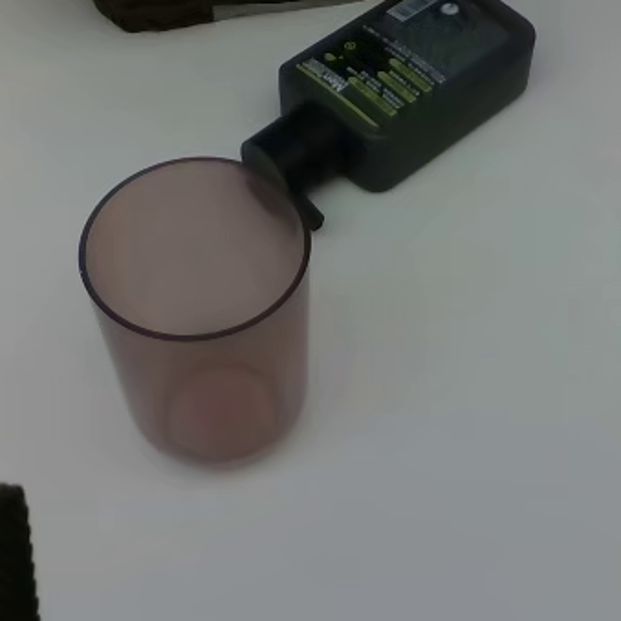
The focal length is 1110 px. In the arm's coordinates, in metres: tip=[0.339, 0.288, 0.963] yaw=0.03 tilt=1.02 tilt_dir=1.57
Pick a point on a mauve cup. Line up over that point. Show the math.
Mauve cup: at (196, 246)
Spot straight below the gripper: below the image
Error right in the image ≈ -0.042 m
Error up in the image ≈ 0.169 m
Image right, in the arm's axes = (cos(yaw), sin(yaw)) = (cos(0.03), sin(0.03)) = (1.000, 0.030)
Image up, in the arm's axes = (-sin(yaw), cos(yaw)) = (-0.030, 1.000)
Move = error right * image right + error up * image up = -0.042 * (1.000, 0.030) + 0.169 * (-0.030, 1.000) = (-0.047, 0.168) m
Target = tip + move = (0.339, 0.288) + (-0.047, 0.168) = (0.292, 0.456) m
Distance to move = sqrt((-0.047)^2 + 0.168^2) = 0.174 m
Lined up before moving (within 0.02 m)? 0.174 >= 0.02, so no
